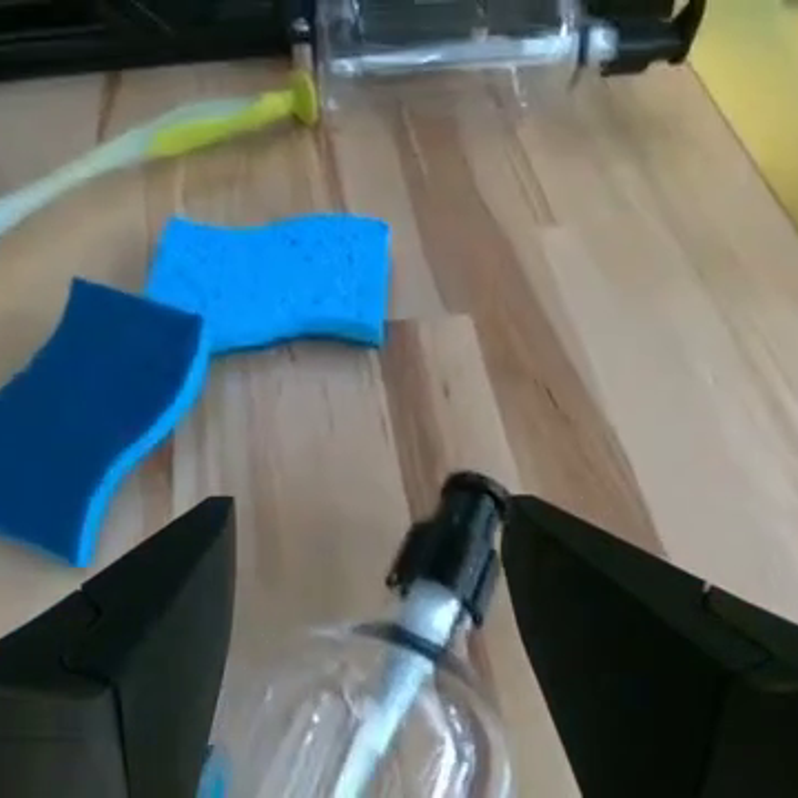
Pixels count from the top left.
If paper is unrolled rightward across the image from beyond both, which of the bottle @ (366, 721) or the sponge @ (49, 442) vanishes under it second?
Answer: The bottle.
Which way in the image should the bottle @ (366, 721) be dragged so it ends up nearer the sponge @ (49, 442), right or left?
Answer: Left.
